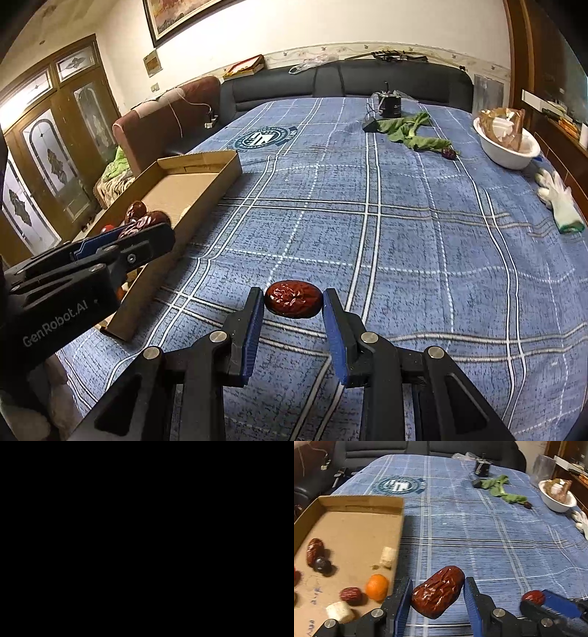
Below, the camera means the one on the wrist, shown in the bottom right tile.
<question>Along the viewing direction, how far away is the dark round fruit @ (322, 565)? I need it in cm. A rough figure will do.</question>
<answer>18</answer>
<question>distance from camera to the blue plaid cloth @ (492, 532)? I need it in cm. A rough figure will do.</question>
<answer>31</answer>
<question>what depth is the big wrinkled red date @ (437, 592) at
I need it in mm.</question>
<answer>101</answer>
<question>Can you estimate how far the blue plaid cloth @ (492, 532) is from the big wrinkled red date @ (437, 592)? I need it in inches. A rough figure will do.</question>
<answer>10</answer>
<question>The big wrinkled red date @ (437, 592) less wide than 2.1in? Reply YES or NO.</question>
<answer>YES</answer>
